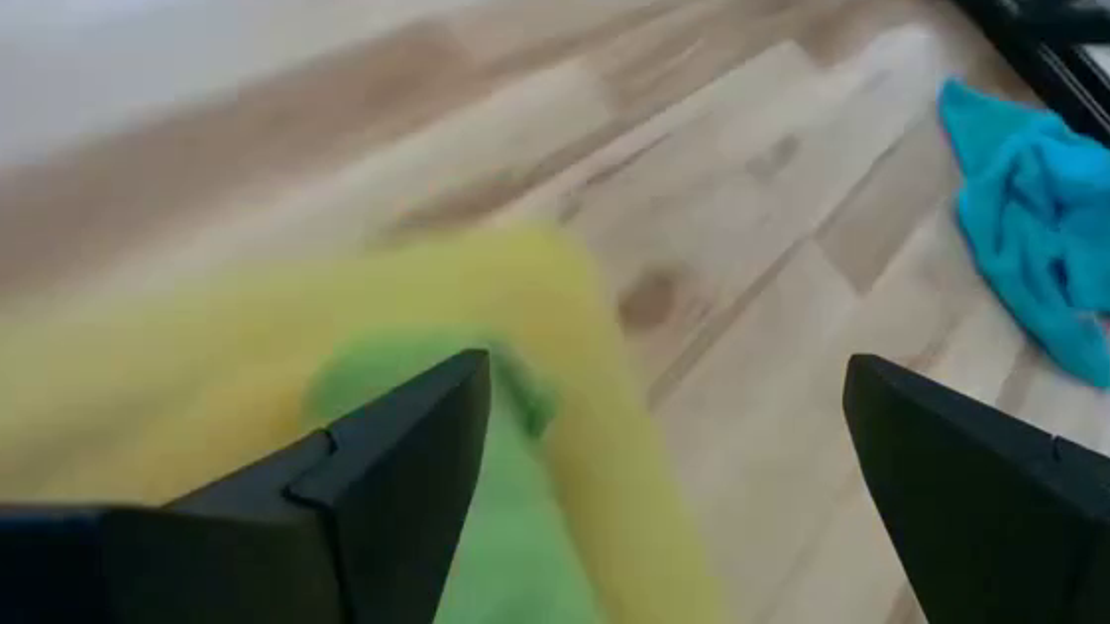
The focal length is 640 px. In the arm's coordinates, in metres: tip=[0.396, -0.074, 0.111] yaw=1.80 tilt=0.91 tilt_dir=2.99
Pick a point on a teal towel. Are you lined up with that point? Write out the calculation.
Teal towel: at (1075, 248)
Where the gripper would land if lowered straight down: (496, 485)
Offset right in the image ≈ 0.324 m
Offset up in the image ≈ 0.150 m
Image right, in the arm's axes = (cos(yaw), sin(yaw)) = (cos(1.80), sin(1.80)) = (-0.227, 0.974)
Image up, in the arm's axes = (-sin(yaw), cos(yaw)) = (-0.974, -0.227)
Move = offset right · image right + offset up · image up = 0.324 · (-0.227, 0.974) + 0.150 · (-0.974, -0.227) = (-0.220, 0.282) m
Goal = tip + move = (0.396, -0.074) + (-0.220, 0.282) = (0.176, 0.208) m
Distance to move = √((-0.220)² + 0.282²) = 0.358 m
Lined up (within 0.02 m)? 0.358 ≥ 0.02, so no
